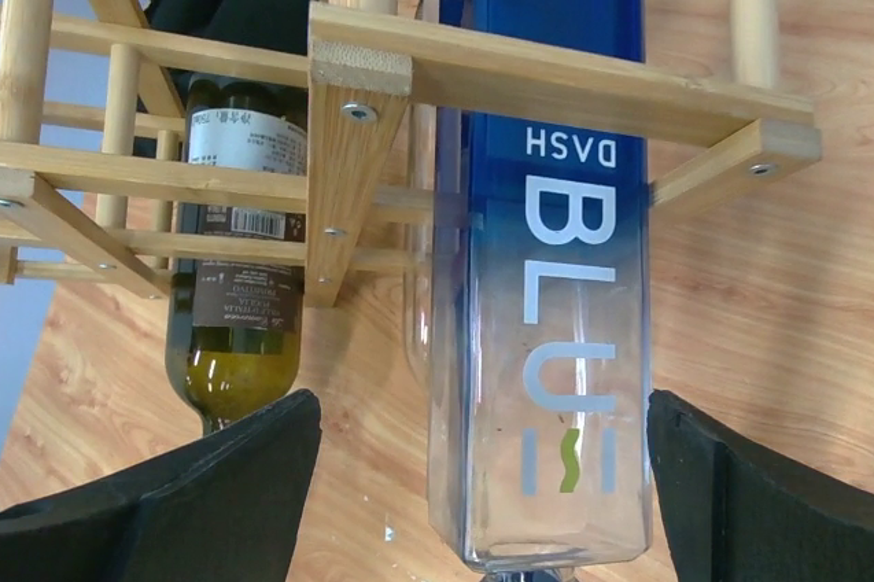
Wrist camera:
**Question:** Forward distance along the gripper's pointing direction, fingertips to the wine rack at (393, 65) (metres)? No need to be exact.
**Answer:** 0.03 m.

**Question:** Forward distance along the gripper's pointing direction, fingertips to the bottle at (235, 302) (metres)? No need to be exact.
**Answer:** 0.14 m.

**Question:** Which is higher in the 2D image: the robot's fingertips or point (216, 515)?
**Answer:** The robot's fingertips.

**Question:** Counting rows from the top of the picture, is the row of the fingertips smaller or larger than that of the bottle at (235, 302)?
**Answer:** Larger.

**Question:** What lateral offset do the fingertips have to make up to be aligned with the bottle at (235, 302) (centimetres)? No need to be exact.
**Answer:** 14 cm left.

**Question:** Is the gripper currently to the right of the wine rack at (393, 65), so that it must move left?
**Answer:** Yes.

